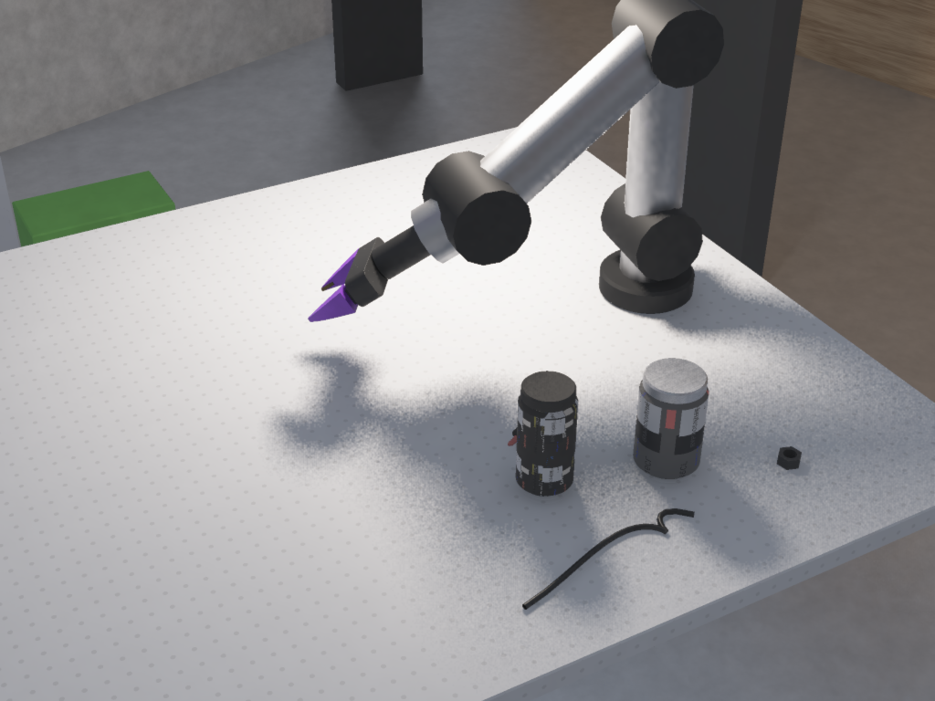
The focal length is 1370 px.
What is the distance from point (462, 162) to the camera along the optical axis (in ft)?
5.43

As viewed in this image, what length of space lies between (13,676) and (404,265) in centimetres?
65.9

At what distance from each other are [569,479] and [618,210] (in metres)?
0.46

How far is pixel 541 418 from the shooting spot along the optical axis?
4.911ft

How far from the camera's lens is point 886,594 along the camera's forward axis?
2.73 m

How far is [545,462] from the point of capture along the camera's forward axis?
1531mm

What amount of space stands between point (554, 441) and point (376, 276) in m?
0.33

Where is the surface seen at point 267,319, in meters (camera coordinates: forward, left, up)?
(1.865, 0.271, 0.042)

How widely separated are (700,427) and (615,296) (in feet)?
1.20

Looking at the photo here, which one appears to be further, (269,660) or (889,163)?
(889,163)

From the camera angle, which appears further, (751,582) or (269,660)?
(751,582)

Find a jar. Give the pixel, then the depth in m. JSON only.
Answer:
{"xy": [546, 433], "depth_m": 1.507}

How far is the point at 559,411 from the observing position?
1495 millimetres

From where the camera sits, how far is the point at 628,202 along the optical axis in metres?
1.83

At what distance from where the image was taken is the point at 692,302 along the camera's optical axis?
1.91 meters

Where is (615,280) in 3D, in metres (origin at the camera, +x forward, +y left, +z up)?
(1.885, -0.204, 0.096)

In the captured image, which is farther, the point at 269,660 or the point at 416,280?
the point at 416,280

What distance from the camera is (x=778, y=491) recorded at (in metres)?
1.58
